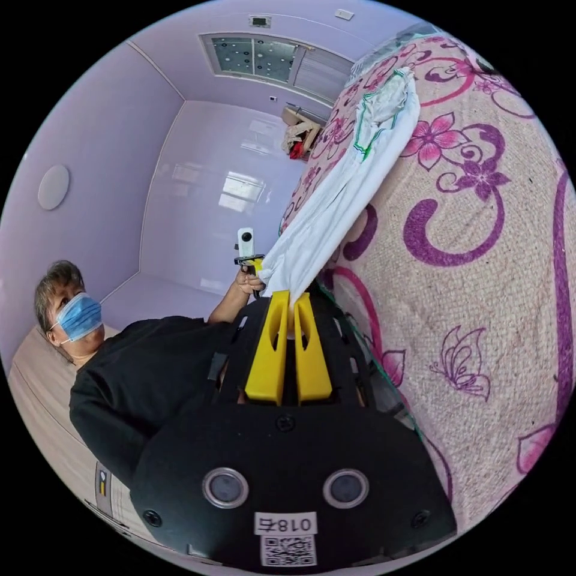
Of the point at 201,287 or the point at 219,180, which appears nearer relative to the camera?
the point at 219,180

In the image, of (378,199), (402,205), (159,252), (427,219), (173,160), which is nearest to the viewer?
(427,219)

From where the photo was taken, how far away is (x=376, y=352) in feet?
0.695

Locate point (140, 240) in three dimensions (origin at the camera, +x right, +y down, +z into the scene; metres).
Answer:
(-2.611, -0.940, 2.194)

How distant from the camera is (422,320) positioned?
13.8 centimetres

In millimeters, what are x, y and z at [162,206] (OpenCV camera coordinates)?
(-2040, -1404, 2040)

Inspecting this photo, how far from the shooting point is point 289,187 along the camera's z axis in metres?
2.171

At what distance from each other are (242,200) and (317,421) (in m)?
2.684

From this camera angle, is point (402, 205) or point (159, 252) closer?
point (402, 205)

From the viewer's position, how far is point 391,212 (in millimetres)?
191

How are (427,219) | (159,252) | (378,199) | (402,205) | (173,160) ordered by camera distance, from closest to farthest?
(427,219), (402,205), (378,199), (173,160), (159,252)

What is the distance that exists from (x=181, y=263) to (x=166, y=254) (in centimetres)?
33.0

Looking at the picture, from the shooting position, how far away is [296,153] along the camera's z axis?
172.6 cm

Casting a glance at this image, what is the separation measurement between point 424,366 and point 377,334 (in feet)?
0.271

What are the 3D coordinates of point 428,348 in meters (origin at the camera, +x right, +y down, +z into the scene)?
(0.133, 0.052, 0.126)

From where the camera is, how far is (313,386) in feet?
0.203

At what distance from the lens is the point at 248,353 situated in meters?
0.074

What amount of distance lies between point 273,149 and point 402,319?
2.761 m

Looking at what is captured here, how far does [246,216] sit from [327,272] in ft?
7.801

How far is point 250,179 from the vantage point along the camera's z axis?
82.44 inches

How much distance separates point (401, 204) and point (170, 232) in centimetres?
307.8

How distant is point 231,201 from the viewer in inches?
86.65

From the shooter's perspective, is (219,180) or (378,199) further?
(219,180)
